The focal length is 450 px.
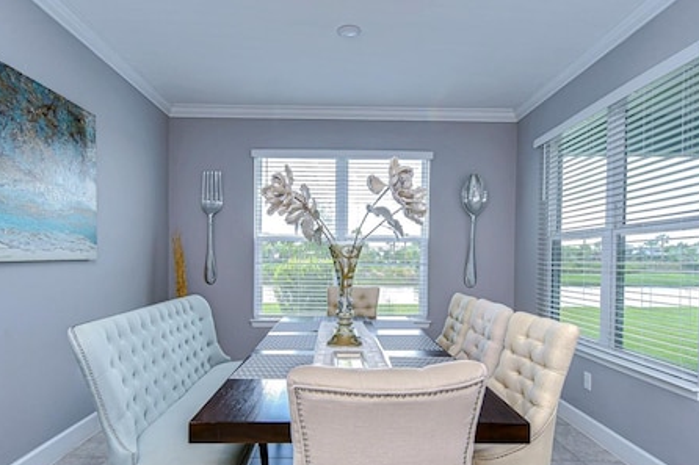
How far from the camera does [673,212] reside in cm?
240

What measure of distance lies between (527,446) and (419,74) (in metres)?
2.74

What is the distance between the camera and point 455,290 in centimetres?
443

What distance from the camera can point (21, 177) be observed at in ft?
7.41

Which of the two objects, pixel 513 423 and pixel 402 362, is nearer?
pixel 513 423

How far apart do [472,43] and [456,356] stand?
2.03 metres

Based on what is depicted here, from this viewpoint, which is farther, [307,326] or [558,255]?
[558,255]

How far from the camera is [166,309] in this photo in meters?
2.38

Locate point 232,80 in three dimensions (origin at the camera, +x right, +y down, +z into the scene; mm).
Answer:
(-943, -1220, 3672)

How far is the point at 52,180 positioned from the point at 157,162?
5.26 ft

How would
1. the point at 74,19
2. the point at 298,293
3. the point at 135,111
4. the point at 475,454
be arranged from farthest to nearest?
the point at 298,293
the point at 135,111
the point at 74,19
the point at 475,454

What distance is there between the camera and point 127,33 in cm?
289

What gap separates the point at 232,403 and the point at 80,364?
55 cm

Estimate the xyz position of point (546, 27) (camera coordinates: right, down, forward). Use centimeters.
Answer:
(120, -125, 282)

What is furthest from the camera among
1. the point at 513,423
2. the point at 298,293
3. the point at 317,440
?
the point at 298,293

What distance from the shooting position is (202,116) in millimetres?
4360

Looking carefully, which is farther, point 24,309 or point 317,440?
point 24,309

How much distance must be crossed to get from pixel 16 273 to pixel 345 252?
5.45 feet

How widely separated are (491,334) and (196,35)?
2522mm

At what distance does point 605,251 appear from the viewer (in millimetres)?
2997

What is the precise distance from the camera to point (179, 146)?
436 cm

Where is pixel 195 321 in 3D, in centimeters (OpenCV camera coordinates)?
(-94, 54, 271)

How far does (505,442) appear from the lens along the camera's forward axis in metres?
1.35
